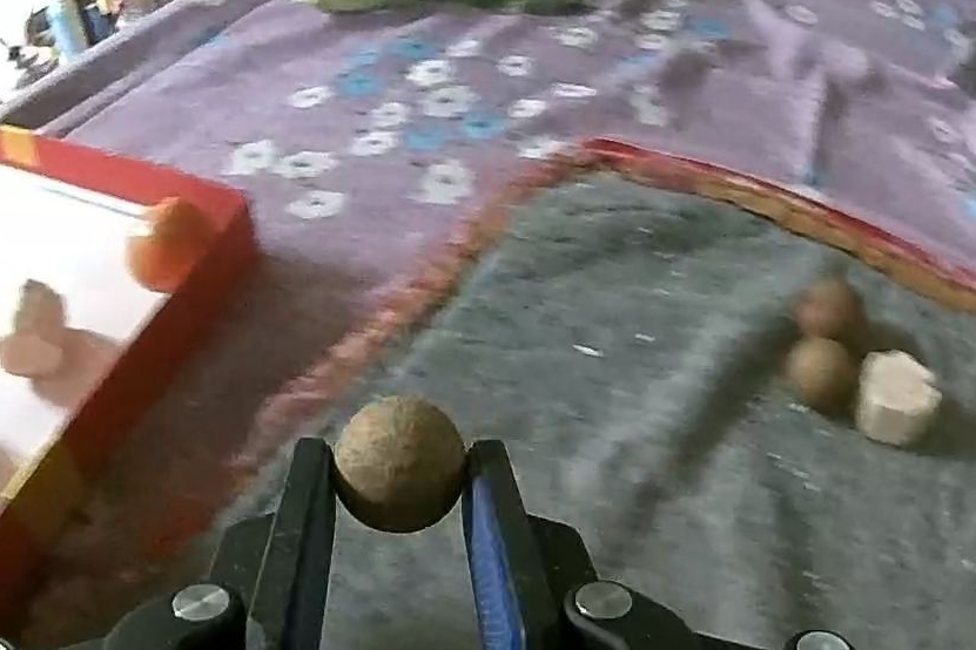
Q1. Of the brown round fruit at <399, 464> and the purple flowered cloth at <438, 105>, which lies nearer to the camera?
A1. the brown round fruit

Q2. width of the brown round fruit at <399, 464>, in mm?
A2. around 22 millimeters

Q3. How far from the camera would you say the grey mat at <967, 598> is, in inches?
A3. around 5.7 inches

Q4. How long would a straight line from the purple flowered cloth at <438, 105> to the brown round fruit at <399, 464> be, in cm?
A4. around 25.6 centimeters

